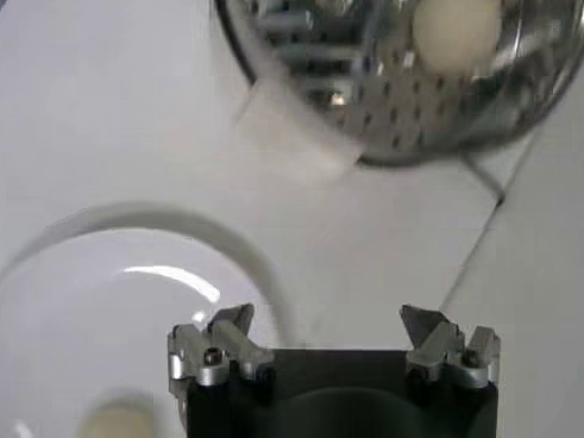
From the camera, how far is the steamer at column 402, row 70?
13.2in.
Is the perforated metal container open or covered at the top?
Open at the top
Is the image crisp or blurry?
Somewhat blurry
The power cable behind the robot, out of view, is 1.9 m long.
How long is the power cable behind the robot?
The power cable is 1.9 m long.
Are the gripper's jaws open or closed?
The gripper is open, with a wide gap between its jaws.
